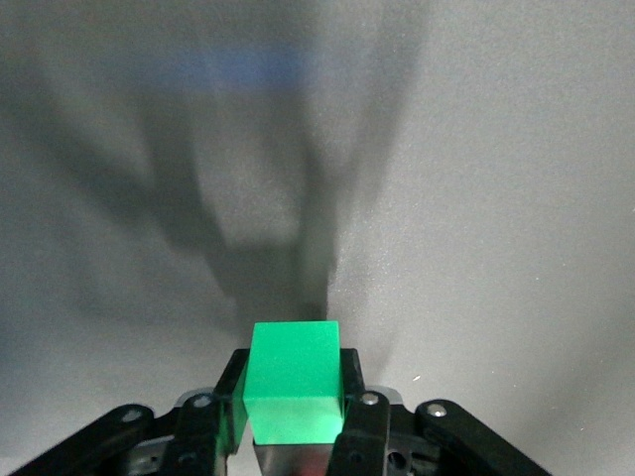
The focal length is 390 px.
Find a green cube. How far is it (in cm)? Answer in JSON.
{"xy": [292, 397], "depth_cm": 12.9}
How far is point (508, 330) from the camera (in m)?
0.201
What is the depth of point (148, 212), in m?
0.146
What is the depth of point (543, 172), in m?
0.145
